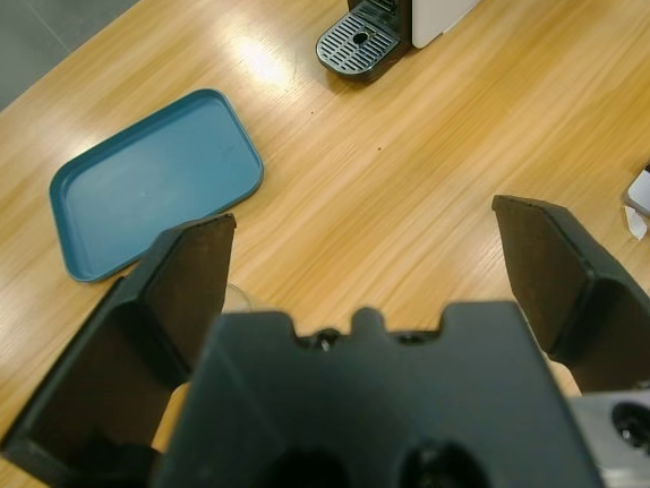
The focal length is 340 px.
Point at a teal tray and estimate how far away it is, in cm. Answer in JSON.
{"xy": [154, 180], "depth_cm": 39.7}
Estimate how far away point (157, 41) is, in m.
0.476
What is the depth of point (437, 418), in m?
0.043
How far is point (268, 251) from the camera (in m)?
0.350
